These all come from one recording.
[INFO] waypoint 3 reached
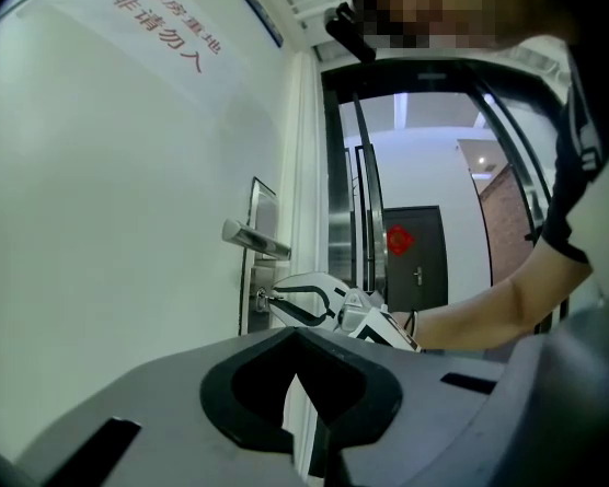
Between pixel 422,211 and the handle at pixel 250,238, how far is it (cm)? 356.2
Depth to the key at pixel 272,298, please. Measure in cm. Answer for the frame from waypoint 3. 23.0
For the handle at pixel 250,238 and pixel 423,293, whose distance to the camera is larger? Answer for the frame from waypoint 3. pixel 423,293
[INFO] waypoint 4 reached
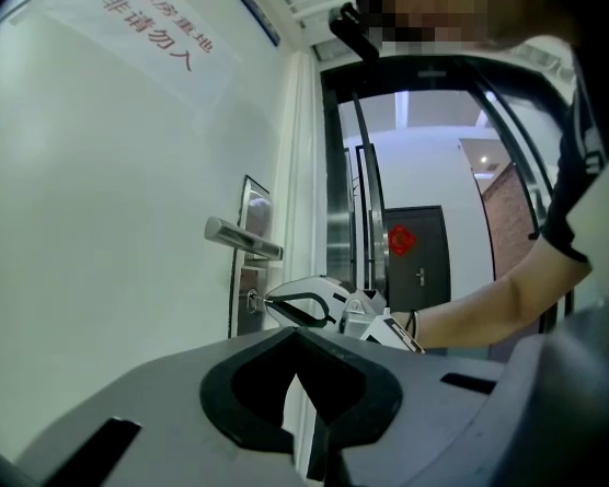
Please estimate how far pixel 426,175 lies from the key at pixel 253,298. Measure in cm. 395.0
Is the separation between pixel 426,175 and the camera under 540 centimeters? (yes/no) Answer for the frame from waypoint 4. yes
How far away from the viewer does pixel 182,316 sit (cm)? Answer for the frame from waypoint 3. 13.6
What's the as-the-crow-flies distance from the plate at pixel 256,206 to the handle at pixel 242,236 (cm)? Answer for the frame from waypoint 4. 12.9
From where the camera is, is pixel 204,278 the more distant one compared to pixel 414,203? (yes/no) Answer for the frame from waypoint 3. no
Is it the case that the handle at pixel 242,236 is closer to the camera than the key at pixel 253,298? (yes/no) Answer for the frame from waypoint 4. yes
